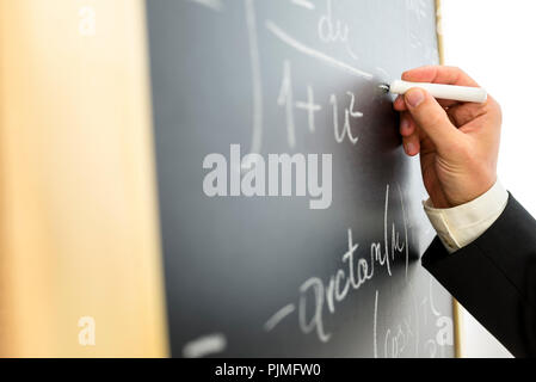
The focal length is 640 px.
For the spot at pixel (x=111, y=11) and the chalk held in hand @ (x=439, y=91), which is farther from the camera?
chalk held in hand @ (x=439, y=91)
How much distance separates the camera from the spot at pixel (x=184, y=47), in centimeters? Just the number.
40.5
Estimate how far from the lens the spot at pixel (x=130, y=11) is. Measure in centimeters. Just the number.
38.0
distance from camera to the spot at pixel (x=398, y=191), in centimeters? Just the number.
62.8
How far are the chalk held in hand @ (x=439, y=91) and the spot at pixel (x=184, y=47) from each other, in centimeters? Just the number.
30.1
